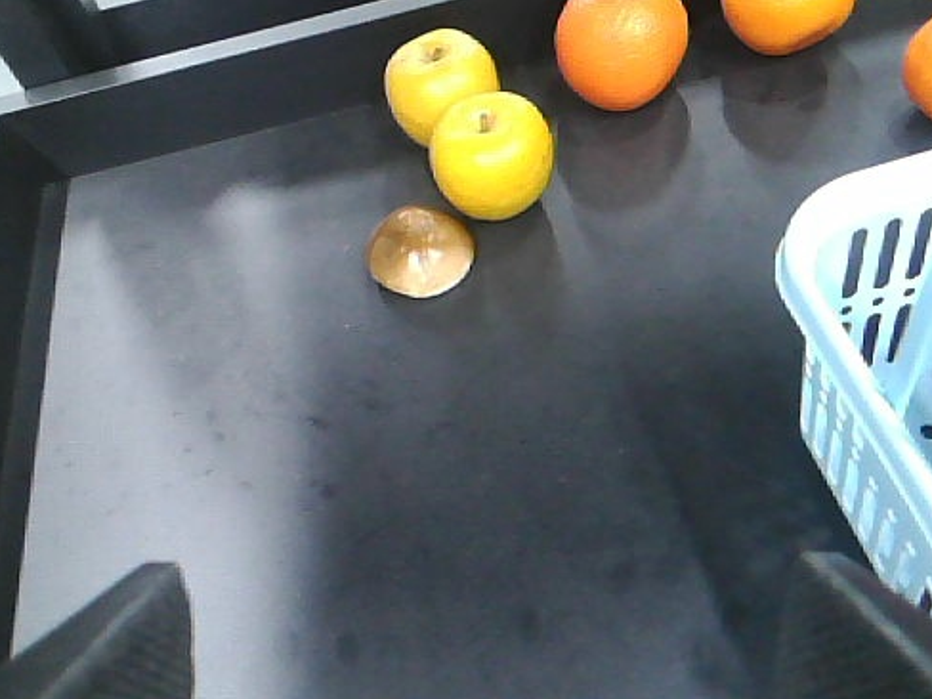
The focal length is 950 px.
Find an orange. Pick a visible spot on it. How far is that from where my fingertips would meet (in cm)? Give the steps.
Where the fingertips would meet: at (492, 623), depth ≈ 12.0 cm
Orange: at (623, 23), depth ≈ 63.2 cm
Ahead = object depth - fingertip depth = 63.2 - 12.0 = 51.2 cm
Right of the fingertips ≈ 8.8 cm
Down from the fingertips ≈ -27.1 cm
Total distance = √(ahead² + right² + down²) = √(51.2² + 8.8² + (-27.1)²) = 58.6 cm
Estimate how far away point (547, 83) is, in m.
0.722
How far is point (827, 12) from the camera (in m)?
0.643
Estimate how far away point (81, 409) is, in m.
0.601
